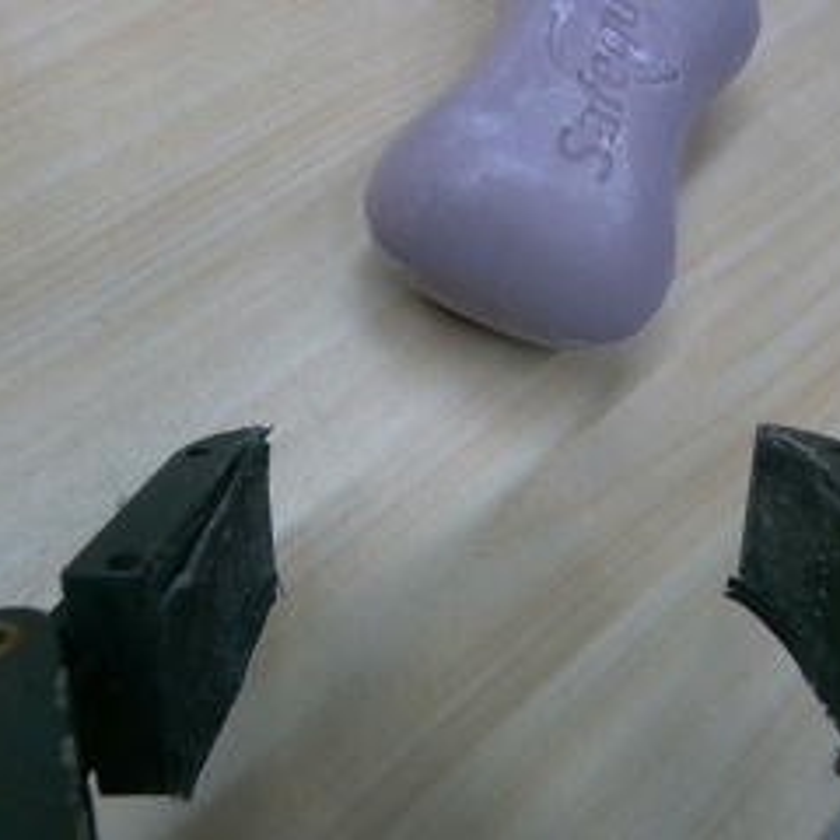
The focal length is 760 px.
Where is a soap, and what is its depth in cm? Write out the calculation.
Pixel: (568, 166)
Edge pixels: (438, 99), (676, 183)
Size in the image = sqrt((676 - 438)^2 + (183 - 99)^2) = 252 px
Physical size ≈ 3.9 cm
Distance = focal length * physical size / size in the image = 760 * 3.9 / 252 = 11.8 cm
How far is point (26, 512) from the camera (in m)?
0.113
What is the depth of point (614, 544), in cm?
12.4
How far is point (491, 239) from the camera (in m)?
0.110
